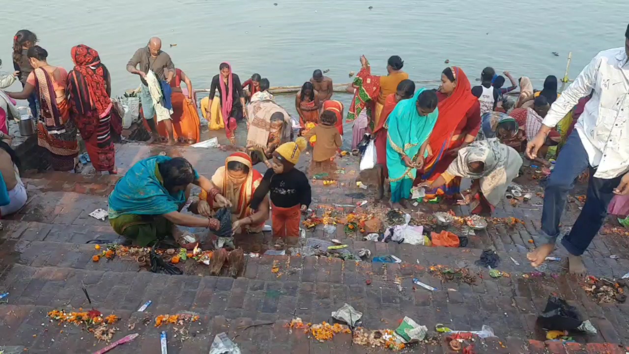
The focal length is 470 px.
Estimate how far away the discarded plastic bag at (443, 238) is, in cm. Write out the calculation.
Opposite edges: (430, 238), (459, 239)
Actual size ≈ 34.6 cm
Size in pixels = √((459 - 430)² + (239 - 238)²) = 29 px
Distance from the camera = focal length · actual size / size in pixels = 470 · 34.6 / 29 = 560.8 cm
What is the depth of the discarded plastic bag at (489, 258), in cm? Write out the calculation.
Opposite edges: (475, 261), (500, 261)
Actual size ≈ 25.1 cm
Size in pixels = 500 - 475 = 25 px
Distance from the camera = focal length · actual size / size in pixels = 470 · 25.1 / 25 = 471.9 cm
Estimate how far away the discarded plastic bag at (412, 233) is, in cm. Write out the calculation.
Opposite edges: (403, 235), (424, 235)
Actual size ≈ 25.0 cm
Size in pixels = 424 - 403 = 21 px
Distance from the camera = focal length · actual size / size in pixels = 470 · 25.0 / 21 = 559.5 cm
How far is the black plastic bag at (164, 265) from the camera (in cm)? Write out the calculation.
Opposite edges: (151, 248), (181, 274)
Actual size ≈ 37.5 cm
Size in pixels = √((181 - 151)² + (274 - 248)²) = 40 px
Distance from the camera = focal length · actual size / size in pixels = 470 · 37.5 / 40 = 440.6 cm
